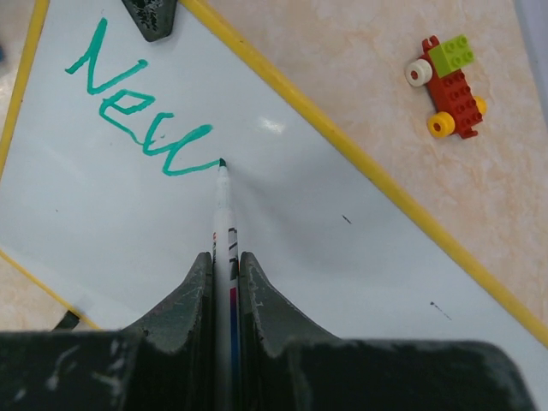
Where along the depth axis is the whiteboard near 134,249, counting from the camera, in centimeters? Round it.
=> I'd estimate 24 cm.
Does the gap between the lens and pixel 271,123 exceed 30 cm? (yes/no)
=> no
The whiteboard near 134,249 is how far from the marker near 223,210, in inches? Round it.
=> Around 5 in.
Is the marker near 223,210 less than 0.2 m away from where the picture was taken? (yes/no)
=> yes
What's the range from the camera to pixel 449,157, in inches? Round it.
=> Maybe 18 in.
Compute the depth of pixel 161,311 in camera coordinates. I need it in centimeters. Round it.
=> Estimated at 8 cm.
